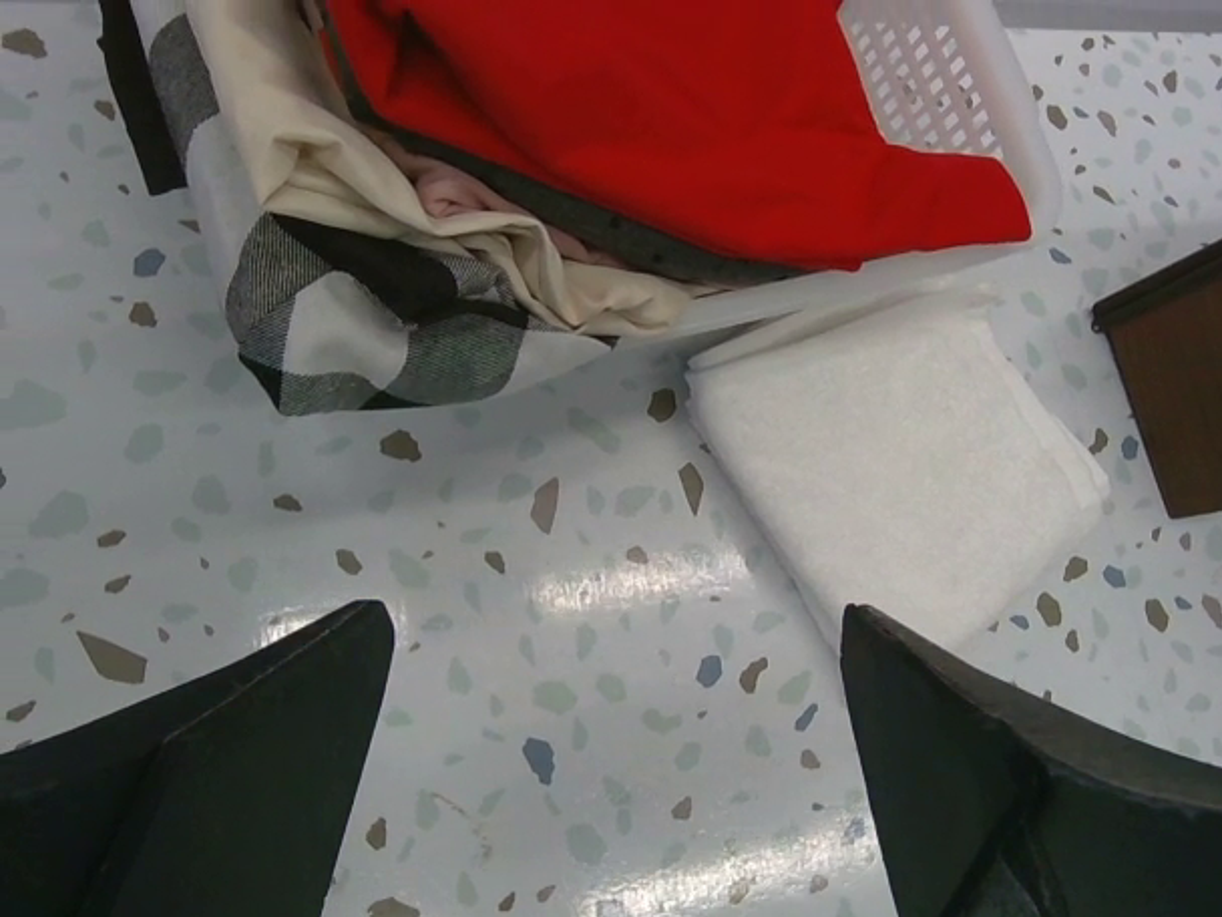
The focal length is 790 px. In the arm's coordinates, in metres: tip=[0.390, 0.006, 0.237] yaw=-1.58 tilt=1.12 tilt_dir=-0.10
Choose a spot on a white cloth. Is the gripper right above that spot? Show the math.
White cloth: pixel (895, 457)
Where the gripper would land: (537, 670)
Error right in the image ≈ 0.172 m
Error up in the image ≈ 0.103 m
Image right, in the arm's axes = (cos(yaw), sin(yaw)) = (cos(-1.58), sin(-1.58)) = (-0.009, -1.000)
Image up, in the arm's axes = (-sin(yaw), cos(yaw)) = (1.000, -0.009)
Move = error right * image right + error up * image up = 0.172 * (-0.009, -1.000) + 0.103 * (1.000, -0.009) = (0.101, -0.173) m
New position = tip + move = (0.390, 0.006) + (0.101, -0.173) = (0.491, -0.167) m
Distance to move = sqrt(0.101^2 + (-0.173)^2) = 0.200 m
Lined up (within 0.02 m)? 0.200 >= 0.02, so no
